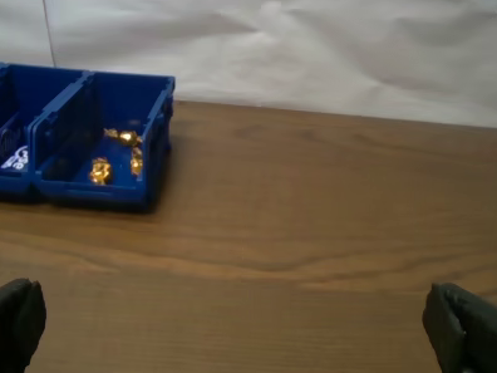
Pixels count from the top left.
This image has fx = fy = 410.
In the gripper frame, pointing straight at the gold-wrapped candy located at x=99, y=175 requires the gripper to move down.
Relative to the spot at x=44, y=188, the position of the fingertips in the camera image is lower.
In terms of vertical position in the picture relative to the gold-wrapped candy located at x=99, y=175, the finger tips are further down.
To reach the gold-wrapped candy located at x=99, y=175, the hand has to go left.
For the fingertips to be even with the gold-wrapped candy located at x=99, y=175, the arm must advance 11.1 inches.
